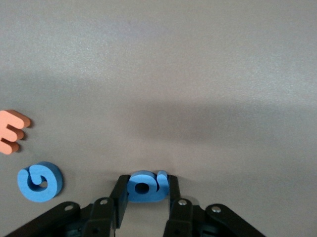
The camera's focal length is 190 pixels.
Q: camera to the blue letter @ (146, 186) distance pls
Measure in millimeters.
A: 157
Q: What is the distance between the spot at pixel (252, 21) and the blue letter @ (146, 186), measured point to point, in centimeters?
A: 15.0
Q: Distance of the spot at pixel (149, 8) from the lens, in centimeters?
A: 13.6
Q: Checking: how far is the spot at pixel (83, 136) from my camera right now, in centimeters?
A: 15.1
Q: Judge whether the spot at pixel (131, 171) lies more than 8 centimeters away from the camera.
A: Yep
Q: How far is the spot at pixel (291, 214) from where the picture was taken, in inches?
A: 6.4
